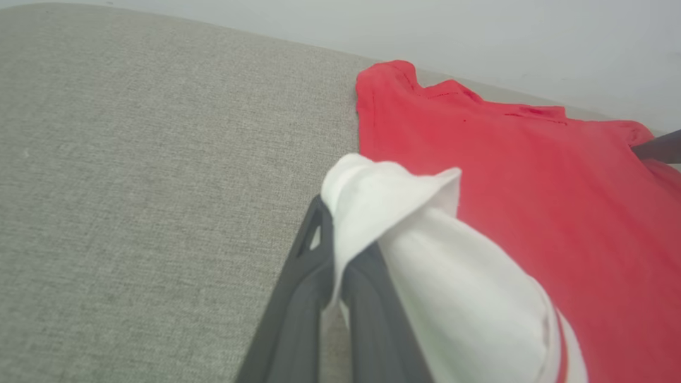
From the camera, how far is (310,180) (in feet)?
0.696

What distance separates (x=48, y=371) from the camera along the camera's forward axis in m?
0.125

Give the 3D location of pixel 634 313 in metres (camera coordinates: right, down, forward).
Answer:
(0.167, 0.070, 0.189)

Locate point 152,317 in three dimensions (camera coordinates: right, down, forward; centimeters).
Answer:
(-7.8, 5.2, 14.4)

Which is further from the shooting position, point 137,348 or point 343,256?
point 137,348

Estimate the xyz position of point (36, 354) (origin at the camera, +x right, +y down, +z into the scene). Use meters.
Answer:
(-0.115, 0.062, 0.127)

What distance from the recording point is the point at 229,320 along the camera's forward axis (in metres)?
0.149

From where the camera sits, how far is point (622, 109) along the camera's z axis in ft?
1.956

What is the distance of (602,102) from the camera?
59.0cm

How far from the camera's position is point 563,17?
1.628 feet

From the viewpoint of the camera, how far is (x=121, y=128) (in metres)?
0.213

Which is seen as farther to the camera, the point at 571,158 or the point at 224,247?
the point at 571,158

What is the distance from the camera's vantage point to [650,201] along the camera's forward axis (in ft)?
0.834

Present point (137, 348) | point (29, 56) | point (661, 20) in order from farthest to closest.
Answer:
1. point (661, 20)
2. point (29, 56)
3. point (137, 348)

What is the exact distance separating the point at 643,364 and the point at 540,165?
5.67 inches

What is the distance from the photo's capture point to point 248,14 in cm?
51.6

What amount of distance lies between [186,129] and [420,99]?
18.5 centimetres

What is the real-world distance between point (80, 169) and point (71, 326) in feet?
0.294

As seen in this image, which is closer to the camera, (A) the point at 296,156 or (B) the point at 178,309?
(B) the point at 178,309

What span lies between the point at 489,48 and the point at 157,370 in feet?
1.930

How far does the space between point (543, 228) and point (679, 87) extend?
0.613 m

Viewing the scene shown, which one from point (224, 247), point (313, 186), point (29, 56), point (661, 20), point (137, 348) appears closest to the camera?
point (137, 348)

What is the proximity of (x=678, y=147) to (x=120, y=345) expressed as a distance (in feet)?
1.372
